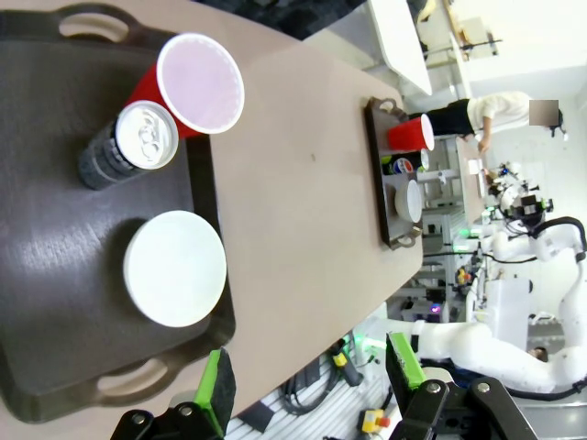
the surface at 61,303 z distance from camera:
27.1 cm
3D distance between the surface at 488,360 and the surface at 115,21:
103.4 cm
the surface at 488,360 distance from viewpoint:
71.9 cm
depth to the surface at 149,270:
30.0 cm
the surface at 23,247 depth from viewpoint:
24.1 cm
